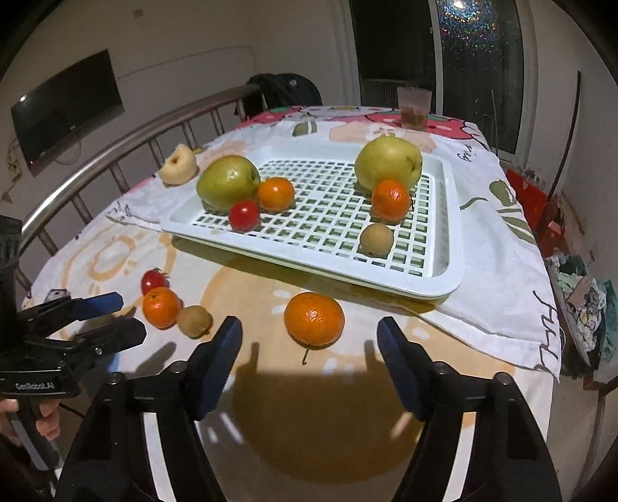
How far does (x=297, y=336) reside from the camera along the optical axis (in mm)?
145

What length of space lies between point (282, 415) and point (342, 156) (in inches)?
13.33

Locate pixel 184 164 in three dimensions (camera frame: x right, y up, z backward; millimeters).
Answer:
(-235, 177, -385)

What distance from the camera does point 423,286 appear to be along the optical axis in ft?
0.44

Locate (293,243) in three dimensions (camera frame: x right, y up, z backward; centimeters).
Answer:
(-1.3, 1.3, -21.8)

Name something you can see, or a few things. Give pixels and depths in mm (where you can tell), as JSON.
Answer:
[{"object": "dark sliding glass door", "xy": [436, 50]}, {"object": "tray", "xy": [450, 247], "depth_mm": 154}, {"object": "worktop", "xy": [482, 216], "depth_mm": 211}, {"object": "wall-mounted TV", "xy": [65, 112]}, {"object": "metal railing", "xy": [128, 142], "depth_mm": 457}]

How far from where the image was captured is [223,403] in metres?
0.13

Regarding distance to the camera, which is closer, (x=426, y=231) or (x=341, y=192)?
(x=426, y=231)

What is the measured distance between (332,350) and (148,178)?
609mm

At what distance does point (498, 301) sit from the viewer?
0.488 feet

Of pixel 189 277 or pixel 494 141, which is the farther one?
pixel 494 141

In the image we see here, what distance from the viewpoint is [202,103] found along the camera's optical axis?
62.4 cm

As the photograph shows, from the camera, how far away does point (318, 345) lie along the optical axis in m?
0.14

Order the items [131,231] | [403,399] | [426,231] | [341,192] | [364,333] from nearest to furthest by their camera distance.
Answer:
[403,399] < [364,333] < [426,231] < [341,192] < [131,231]

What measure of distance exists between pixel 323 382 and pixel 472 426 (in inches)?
4.21

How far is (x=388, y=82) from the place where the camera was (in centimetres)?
154.0

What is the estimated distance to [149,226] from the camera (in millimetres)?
310

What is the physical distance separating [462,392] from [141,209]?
44.8 cm
